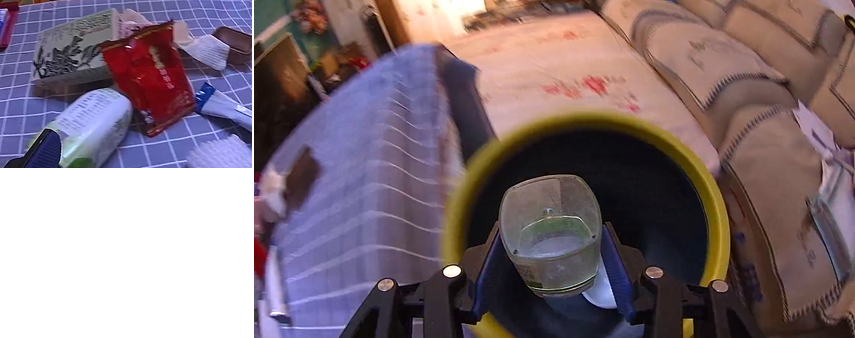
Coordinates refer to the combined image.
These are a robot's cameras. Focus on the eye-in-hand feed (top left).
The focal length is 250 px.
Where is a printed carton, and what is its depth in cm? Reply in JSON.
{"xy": [71, 48], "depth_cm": 27.6}
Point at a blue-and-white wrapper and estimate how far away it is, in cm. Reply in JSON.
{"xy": [241, 111], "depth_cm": 25.7}
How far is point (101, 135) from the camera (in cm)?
19.9
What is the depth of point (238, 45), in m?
0.366
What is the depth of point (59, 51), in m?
0.280
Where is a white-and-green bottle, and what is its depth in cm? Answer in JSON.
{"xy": [88, 133], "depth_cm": 19.4}
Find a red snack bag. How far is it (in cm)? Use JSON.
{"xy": [148, 76], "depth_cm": 25.3}
